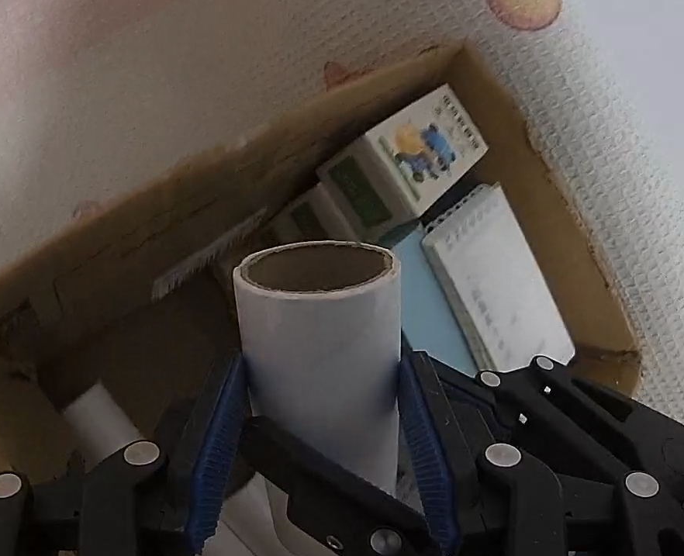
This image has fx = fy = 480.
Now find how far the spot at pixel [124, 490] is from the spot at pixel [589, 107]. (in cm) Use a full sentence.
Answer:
Taking depth into account, the spot at pixel [589, 107] and the spot at pixel [124, 490] are 27.9 cm apart.
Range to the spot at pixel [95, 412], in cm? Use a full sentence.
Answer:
The distance between the lens and the spot at pixel [95, 412] is 22.0 cm.
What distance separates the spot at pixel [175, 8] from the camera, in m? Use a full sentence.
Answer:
The estimated depth of the spot at pixel [175, 8] from the camera is 0.318 m.
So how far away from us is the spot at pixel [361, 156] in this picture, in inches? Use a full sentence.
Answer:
From the lens, the spot at pixel [361, 156] is about 8.6 in away.
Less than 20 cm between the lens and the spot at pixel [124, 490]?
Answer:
Yes.
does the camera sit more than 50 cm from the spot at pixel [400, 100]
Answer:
No.
